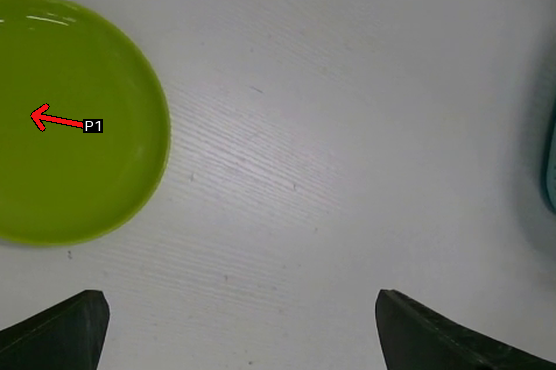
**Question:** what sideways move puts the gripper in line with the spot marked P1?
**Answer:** 13.2 centimeters left

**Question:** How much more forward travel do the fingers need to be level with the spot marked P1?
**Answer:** 15.9 centimeters

